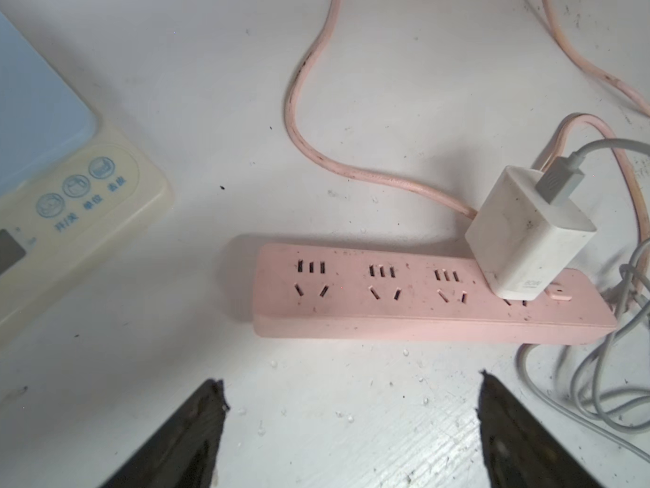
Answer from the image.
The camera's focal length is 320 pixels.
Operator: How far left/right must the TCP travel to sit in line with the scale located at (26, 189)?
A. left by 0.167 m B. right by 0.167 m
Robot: A
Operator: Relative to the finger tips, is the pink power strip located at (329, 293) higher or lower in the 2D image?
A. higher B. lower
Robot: A
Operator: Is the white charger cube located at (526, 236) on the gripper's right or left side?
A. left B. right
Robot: B
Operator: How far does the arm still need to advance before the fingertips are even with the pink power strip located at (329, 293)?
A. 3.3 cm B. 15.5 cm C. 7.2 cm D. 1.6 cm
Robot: C
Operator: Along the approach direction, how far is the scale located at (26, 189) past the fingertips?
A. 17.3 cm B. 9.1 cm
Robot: B
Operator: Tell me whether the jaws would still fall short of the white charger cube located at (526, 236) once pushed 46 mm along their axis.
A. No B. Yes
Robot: B
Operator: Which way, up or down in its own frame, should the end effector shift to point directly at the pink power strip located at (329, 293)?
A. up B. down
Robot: B
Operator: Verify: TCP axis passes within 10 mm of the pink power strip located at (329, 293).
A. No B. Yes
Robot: A
